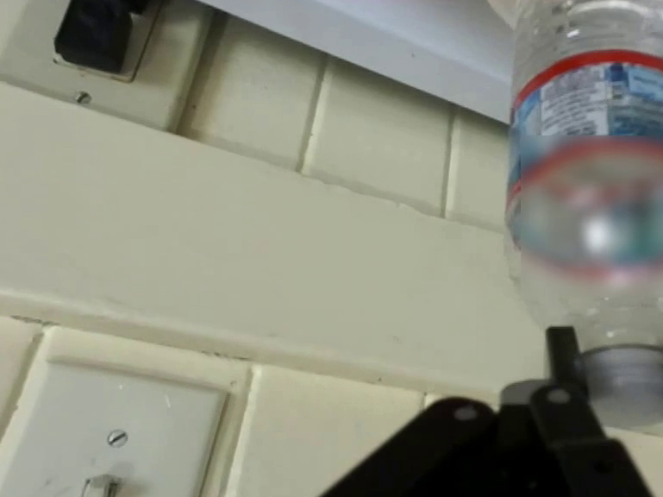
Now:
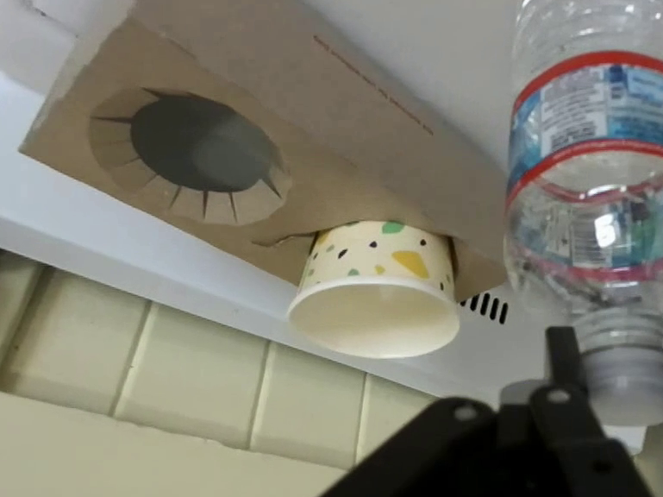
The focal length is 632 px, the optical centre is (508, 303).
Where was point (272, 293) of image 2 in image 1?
[457, 31]
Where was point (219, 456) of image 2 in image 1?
[414, 223]
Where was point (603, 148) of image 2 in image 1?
moved
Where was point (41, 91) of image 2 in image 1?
out of view
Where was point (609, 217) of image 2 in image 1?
moved
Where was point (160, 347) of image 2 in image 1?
[338, 115]
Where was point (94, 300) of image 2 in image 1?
[265, 64]
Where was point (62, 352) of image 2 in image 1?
[240, 113]
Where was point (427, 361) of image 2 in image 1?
hidden
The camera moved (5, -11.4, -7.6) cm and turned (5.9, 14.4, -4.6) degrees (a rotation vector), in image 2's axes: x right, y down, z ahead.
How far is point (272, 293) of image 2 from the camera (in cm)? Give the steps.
Same point in image 1: (457, 31)
Lens distortion: small
With the camera's turn undone = (457, 31) rotated by (-5.9, -14.4, 4.6) degrees = (316, 85)
Parallax in y = 85 − 293 = -208 px
Pixels from centre = 85 − 303 = -218 px
Depth = (focal length × move down − pixels from centre × move ahead) ÷ parallax = (632 × (-11.4) − (-218) × (-7.6)) ÷ (-208) = (-7204.8 − 1656.8) ÷ (-208) = -8861.6 ÷ (-208) = 42.6 cm
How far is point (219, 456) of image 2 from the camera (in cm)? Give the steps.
Same point in image 1: (414, 223)
Lens distortion: small
With the camera's turn undone = (414, 223) rotated by (-5.9, -14.4, 4.6) degrees = (248, 271)
Parallax in y = 271 − 456 = -185 px
Pixels from centre = 271 − 303 = -32 px
Depth = (focal length × move down − pixels from centre × move ahead) ÷ parallax = (632 × (-11.4) − (-32) × (-7.6)) ÷ (-185) = (-7204.8 − 243.2) ÷ (-185) = -7448 ÷ (-185) = 40.3 cm
